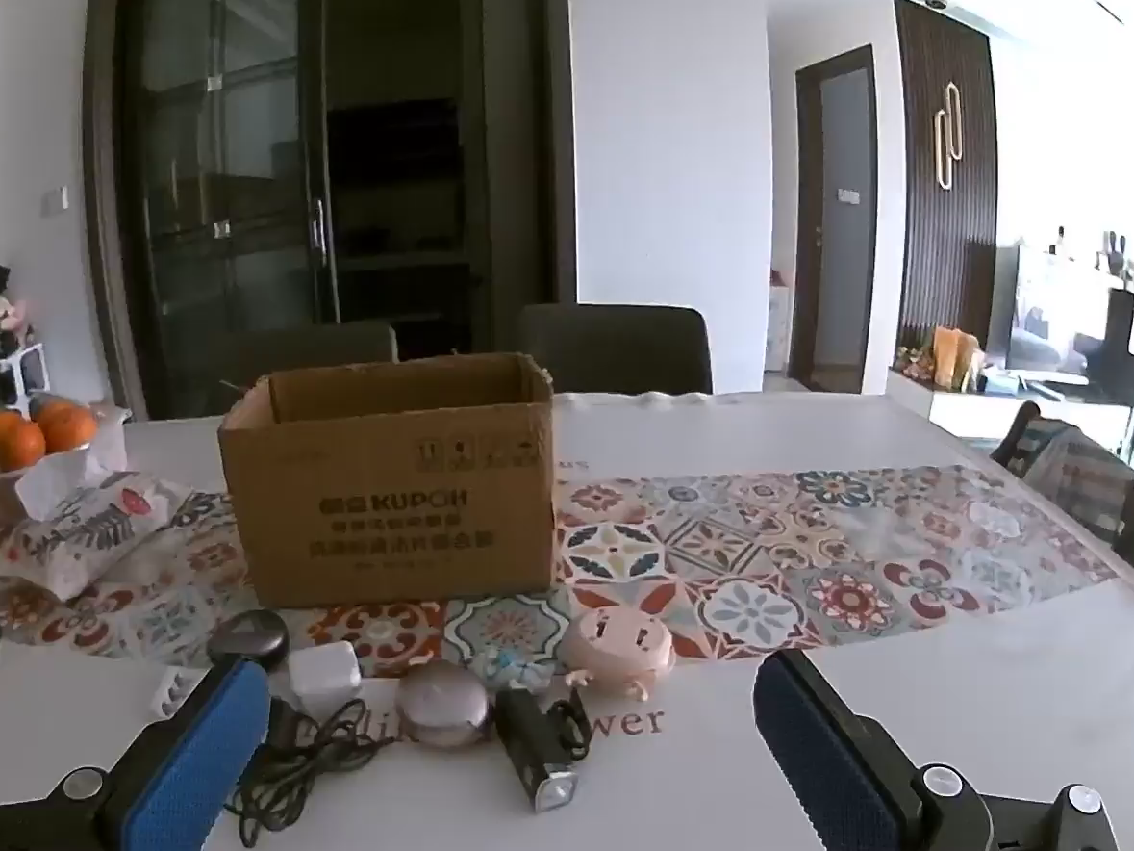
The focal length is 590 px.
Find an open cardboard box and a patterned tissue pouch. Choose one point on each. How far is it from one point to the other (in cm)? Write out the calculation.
Open cardboard box: pixel (395, 486), depth ≈ 39.4 cm
Patterned tissue pouch: pixel (86, 530), depth ≈ 45.3 cm
Gap in the image plane ≈ 32.4 cm
Depth gap = 45.3 − 39.4 = 5.9 cm
Straight-line distance = √(gap in the image plane² + depth gap²) = √(32.4² + 5.9²) = 32.9 cm
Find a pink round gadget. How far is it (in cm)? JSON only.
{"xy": [617, 642], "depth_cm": 34.2}
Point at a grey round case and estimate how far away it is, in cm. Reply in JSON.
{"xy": [442, 705], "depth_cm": 31.5}
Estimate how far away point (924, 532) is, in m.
0.494
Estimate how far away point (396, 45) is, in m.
1.472
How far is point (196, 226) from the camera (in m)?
1.605
